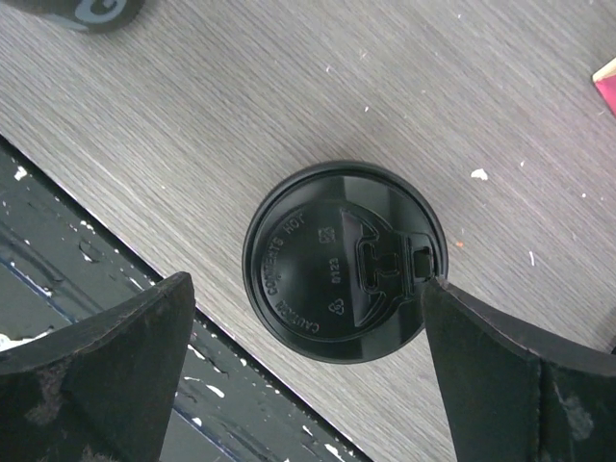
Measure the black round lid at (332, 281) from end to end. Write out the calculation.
Physical span ≈ 8.4 cm
Edges: (300, 352), (385, 170)
Span in the image = √((385 − 300)² + (352 − 170)²) = 201 px
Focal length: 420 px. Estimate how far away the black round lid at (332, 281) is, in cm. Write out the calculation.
Depth = focal length × physical span / span in the image = 420 × 8.4 / 201 = 17.6 cm
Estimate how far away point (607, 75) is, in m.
0.242
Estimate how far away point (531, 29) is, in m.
0.251
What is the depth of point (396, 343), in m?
0.172
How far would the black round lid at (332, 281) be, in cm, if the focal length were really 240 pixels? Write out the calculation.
Depth = focal length × physical span / span in the image = 240 × 8.4 / 201 = 10.0 cm
